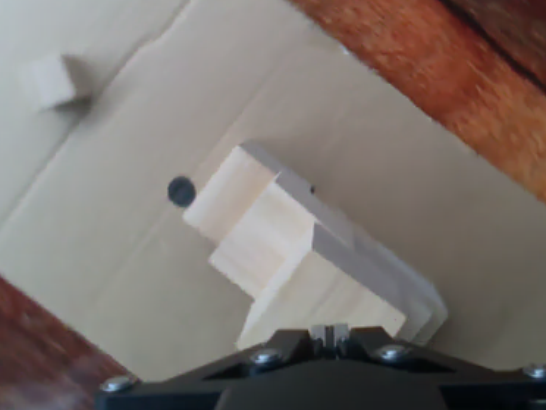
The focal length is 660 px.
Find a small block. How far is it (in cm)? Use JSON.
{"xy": [55, 87], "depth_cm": 44.9}
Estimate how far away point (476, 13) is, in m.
0.484
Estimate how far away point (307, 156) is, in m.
0.487
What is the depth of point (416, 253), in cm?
49.5
